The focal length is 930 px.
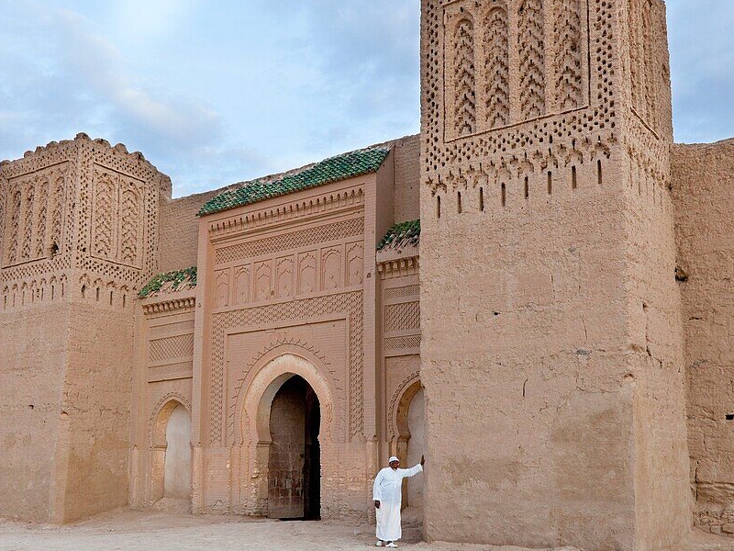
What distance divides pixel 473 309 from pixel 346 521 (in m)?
3.67

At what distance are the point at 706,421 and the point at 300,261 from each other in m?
5.69

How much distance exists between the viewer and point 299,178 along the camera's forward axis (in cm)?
1248

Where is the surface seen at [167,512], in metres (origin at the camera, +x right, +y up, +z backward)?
(-2.78, -3.30, -13.12)

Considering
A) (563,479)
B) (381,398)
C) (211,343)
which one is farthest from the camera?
(211,343)

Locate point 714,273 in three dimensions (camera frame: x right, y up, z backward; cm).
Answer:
(335, 2, -896)

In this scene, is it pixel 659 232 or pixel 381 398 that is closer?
pixel 659 232

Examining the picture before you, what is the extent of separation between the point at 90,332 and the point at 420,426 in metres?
5.30

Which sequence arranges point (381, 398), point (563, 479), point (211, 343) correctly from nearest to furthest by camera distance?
point (563, 479)
point (381, 398)
point (211, 343)

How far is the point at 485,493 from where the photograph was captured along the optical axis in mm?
8413

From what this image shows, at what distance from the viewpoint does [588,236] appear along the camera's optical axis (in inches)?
324

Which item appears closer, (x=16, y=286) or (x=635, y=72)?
(x=635, y=72)

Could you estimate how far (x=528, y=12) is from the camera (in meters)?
9.15

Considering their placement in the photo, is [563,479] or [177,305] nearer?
[563,479]

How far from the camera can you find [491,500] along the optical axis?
329 inches

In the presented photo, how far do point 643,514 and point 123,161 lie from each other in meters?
9.75

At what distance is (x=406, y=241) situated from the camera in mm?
11113

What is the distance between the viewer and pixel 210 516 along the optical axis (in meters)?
12.4

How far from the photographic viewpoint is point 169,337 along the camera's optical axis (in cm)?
1379

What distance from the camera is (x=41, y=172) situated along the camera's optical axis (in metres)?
14.2

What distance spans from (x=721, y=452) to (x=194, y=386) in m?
7.10

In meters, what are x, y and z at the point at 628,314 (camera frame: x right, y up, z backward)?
(2.22, -0.33, -7.90)

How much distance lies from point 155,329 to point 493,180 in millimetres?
6900
